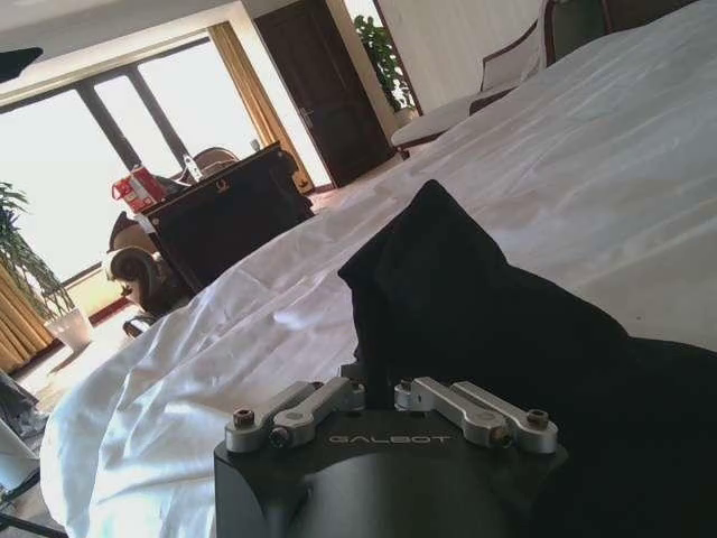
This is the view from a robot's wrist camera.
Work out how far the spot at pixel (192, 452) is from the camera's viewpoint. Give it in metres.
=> Approx. 0.420 metres.
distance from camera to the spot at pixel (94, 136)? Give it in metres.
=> Approx. 4.602 metres.
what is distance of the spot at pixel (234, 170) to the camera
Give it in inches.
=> Approx. 128.8 inches.
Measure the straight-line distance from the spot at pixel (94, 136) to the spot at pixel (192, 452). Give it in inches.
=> Approx. 203.6 inches.
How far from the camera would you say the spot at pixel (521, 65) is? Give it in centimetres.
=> Approx. 344.0 centimetres.
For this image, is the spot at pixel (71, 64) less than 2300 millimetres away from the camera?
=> No.
